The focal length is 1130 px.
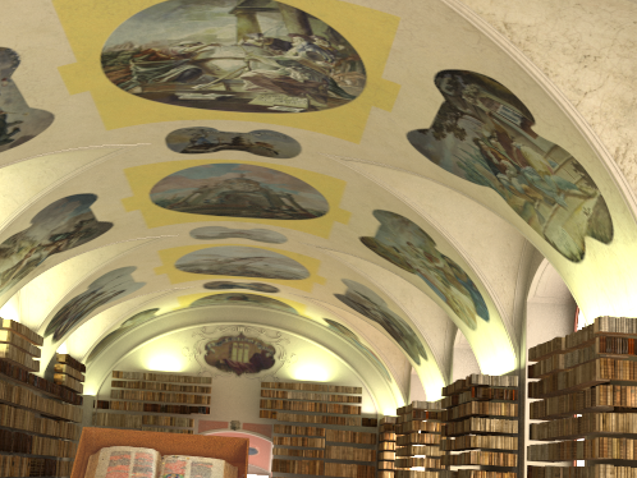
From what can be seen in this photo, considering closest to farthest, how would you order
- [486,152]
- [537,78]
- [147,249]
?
[537,78]
[486,152]
[147,249]

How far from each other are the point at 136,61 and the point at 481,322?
34.1ft

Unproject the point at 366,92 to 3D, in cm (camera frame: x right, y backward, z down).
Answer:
(68, -1655, -212)

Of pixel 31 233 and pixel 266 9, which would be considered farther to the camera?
pixel 31 233

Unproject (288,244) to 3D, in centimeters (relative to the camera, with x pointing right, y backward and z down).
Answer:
(-76, -2841, 14)

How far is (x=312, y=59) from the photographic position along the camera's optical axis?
15.8m

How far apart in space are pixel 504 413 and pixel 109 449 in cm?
1416

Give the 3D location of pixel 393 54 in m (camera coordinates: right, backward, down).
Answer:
(0.96, -14.90, -2.40)

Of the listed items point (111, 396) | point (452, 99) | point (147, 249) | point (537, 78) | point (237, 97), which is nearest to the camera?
point (537, 78)

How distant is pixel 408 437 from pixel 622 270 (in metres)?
15.4

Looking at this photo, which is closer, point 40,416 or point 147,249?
point 147,249

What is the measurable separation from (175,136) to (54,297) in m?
10.6

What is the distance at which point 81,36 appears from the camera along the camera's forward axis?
14.8m

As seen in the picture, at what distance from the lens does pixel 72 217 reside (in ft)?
76.0

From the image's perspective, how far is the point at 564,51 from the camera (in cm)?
1325

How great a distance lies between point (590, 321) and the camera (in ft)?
56.4

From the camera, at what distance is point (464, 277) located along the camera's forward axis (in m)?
22.6

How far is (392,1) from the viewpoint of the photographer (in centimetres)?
1343

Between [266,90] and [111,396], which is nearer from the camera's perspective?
[266,90]

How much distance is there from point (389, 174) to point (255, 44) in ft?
17.8

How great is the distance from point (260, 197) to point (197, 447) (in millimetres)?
16007

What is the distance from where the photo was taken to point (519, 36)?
1317 cm

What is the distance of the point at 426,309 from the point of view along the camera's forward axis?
29.2 metres
